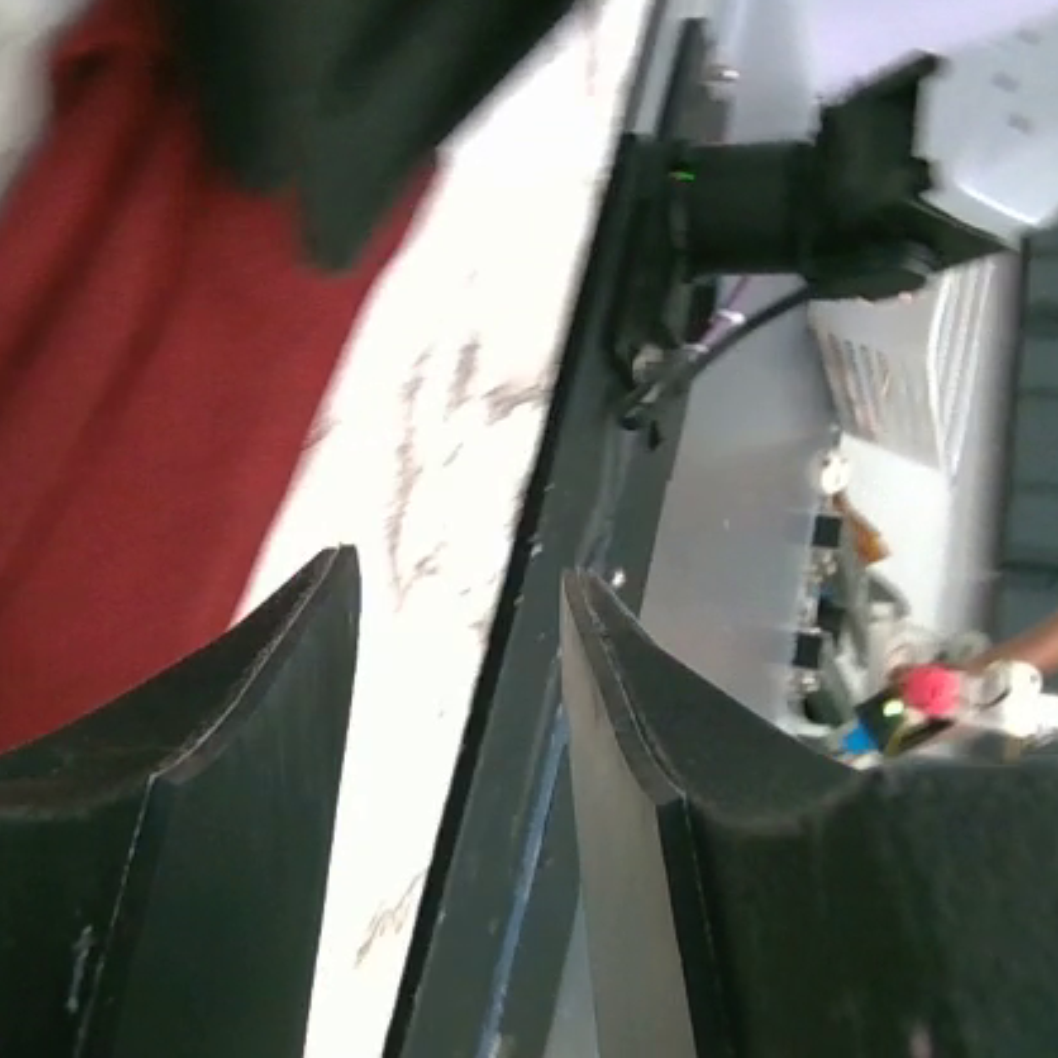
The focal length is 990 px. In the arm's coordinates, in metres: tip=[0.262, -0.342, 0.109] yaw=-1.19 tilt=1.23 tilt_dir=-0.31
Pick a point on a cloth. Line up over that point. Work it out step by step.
Cloth: pixel (34, 525)
Where the gripper would land: (107, 550)
Error right in the image ≈ -0.016 m
Error up in the image ≈ 0.006 m
Image right, in the arm's axes = (cos(yaw), sin(yaw)) = (cos(-1.19), sin(-1.19)) = (0.372, -0.928)
Image up, in the arm's axes = (-sin(yaw), cos(yaw)) = (0.928, 0.372)
Move = error right * image right + error up * image up = -0.016 * (0.372, -0.928) + 0.006 * (0.928, 0.372) = (0.000, 0.017) m
Goal = tip + move = (0.262, -0.342) + (0.000, 0.017) = (0.262, -0.325) m
Distance to move = sqrt(0.000^2 + 0.017^2) = 0.017 m
Lined up to begin with (within 0.02 m)? 0.017 < 0.02, so yes
